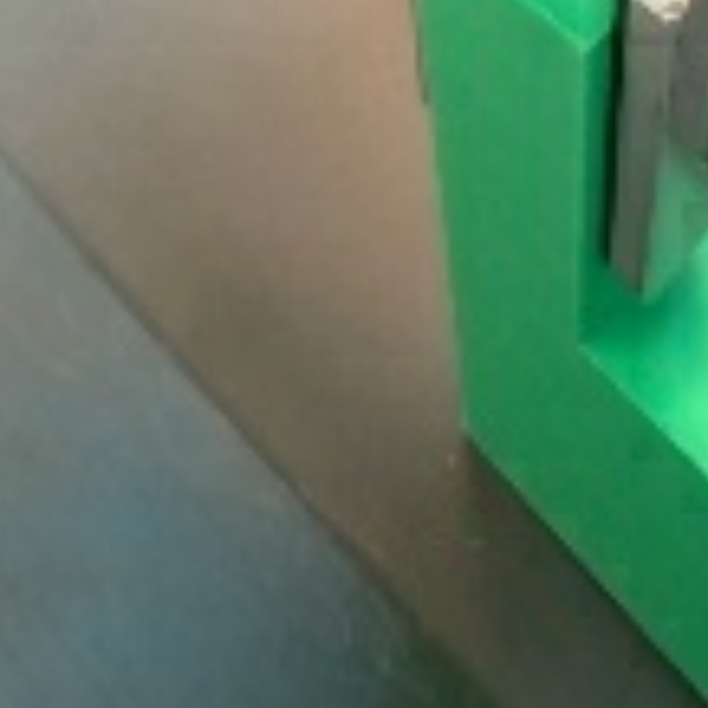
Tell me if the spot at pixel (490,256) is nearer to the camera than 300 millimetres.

yes

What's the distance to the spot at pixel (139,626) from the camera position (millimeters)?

156

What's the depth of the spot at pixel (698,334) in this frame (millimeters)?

147

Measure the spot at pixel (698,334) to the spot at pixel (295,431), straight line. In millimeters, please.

93

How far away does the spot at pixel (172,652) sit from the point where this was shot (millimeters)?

155

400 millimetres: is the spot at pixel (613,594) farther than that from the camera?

no

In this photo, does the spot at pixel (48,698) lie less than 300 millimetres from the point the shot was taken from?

yes

